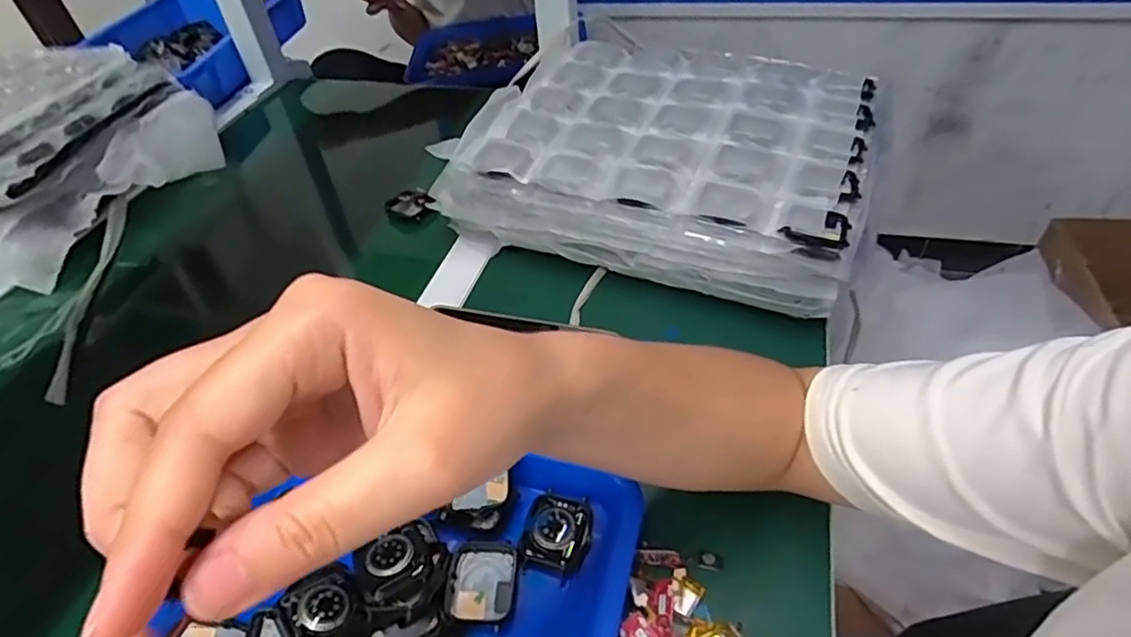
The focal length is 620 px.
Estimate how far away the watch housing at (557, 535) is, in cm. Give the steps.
Edge pixels: (568, 498), (547, 568)
True size ≈ 4.2 cm
Size in the image = √((568 - 547)² + (568 - 498)²) = 73 px
Distance from the camera = focal length · true size / size in the image = 620 · 4.2 / 73 = 35.7 cm
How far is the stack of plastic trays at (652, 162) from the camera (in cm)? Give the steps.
Edge pixels: (429, 148), (858, 231)
True size ≈ 39.5 cm
Size in the image = √((858 - 429)² + (231 - 148)²) = 437 px
Distance from the camera = focal length · true size / size in the image = 620 · 39.5 / 437 = 56.0 cm
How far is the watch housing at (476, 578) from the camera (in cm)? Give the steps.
Edge pixels: (480, 543), (480, 622)
True size ≈ 4.3 cm
Size in the image = 622 - 543 = 79 px
Distance from the camera = focal length · true size / size in the image = 620 · 4.3 / 79 = 33.7 cm
